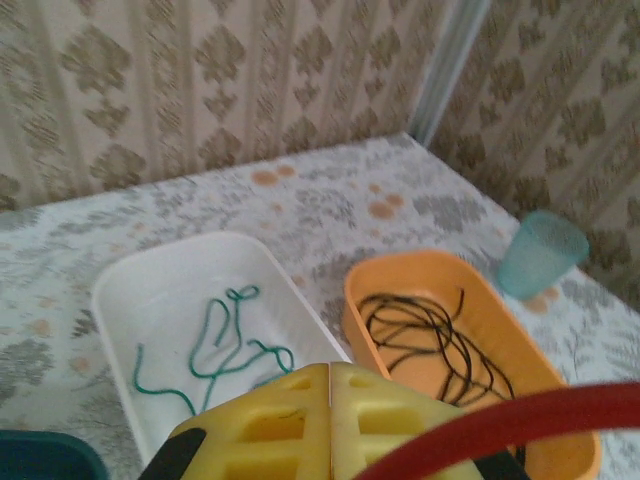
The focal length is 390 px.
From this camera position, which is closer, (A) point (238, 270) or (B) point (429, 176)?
(A) point (238, 270)

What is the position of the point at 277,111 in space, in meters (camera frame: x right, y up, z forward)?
(-0.070, 0.197, 0.592)

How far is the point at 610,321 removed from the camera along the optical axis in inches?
19.96

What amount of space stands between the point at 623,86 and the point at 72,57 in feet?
2.205

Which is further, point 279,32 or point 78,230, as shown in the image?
point 279,32

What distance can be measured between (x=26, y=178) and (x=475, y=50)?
2.297ft

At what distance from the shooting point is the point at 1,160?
1.390 ft

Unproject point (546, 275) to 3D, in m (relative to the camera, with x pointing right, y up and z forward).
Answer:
(0.267, -0.042, 0.463)

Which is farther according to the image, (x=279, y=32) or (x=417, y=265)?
(x=279, y=32)

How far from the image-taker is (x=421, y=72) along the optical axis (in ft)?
2.358

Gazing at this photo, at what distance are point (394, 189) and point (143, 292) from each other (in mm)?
407

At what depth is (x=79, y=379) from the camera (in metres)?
0.332

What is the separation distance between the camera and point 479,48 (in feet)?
2.180

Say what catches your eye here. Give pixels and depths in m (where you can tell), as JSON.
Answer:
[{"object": "red cable", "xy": [520, 415]}, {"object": "orange tray", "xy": [360, 290], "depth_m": 0.427}, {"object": "teal cup", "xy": [540, 255], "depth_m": 0.446}, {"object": "black cable", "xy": [438, 327]}, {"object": "green cable", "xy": [215, 345]}, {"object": "white tray", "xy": [110, 290], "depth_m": 0.339}]

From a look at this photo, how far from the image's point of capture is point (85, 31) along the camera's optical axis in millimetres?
391

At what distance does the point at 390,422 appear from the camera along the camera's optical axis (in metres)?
0.072

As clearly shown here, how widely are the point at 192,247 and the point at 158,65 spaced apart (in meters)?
0.229

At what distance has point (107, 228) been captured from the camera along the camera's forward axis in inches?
18.02
